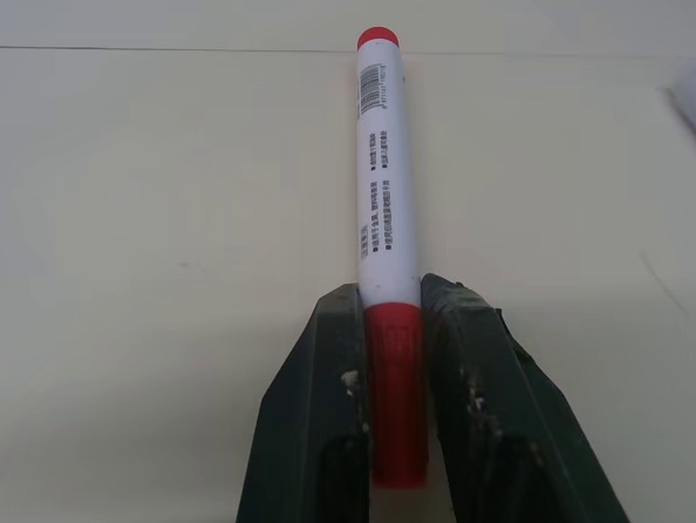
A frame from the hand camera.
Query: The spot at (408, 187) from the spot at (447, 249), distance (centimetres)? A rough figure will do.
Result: Around 2 cm, point to point.
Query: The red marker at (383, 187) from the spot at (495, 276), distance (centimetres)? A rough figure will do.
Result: Around 3 cm, point to point.
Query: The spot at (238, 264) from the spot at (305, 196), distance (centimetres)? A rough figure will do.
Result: Around 3 cm, point to point.
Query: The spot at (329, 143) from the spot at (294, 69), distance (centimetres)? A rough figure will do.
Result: Around 4 cm, point to point.
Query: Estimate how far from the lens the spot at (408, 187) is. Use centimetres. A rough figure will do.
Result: About 11 cm from the camera.
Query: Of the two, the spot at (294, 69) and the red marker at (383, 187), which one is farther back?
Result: That would be the spot at (294, 69).
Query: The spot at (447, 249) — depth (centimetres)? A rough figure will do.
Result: It's 12 cm away.
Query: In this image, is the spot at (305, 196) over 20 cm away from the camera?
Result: Nope
